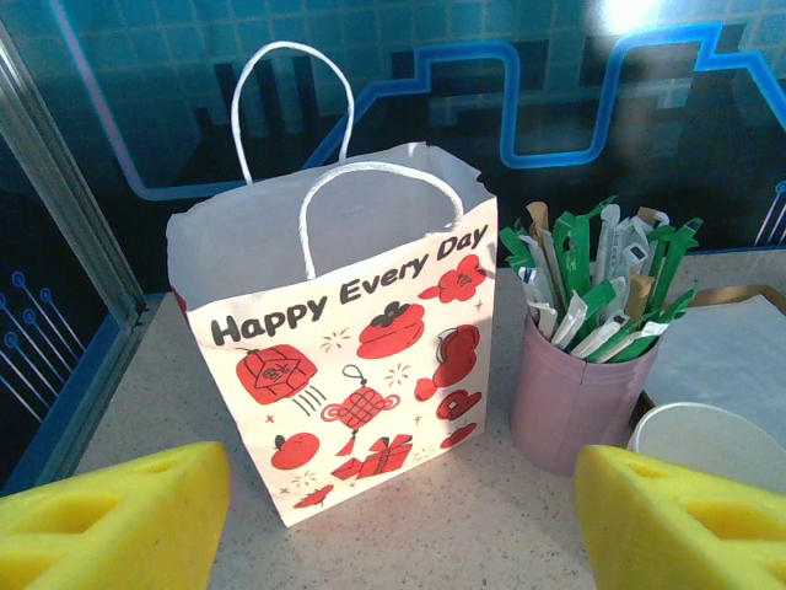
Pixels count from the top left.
The gripper tips — how far from the gift bag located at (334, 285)? In cm, please. 19.1
If the gripper were to line up with the white cup, would it shift left or right? right
how much further forward from fingertips to the white cup
In cm, please. 16.8
